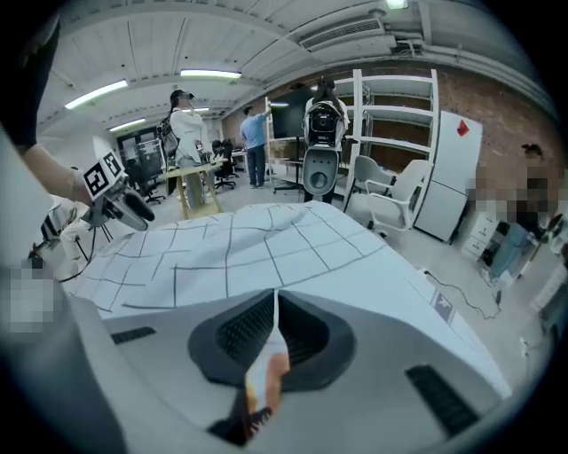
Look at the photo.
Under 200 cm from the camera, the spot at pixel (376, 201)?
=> yes
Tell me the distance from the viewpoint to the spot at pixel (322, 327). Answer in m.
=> 0.063 m
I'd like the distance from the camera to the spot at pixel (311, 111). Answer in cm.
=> 93.8 cm
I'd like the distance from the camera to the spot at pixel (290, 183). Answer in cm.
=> 297.1 cm
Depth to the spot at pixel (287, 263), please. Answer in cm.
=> 19.3 cm
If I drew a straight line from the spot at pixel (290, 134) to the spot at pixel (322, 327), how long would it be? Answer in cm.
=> 242.3 cm
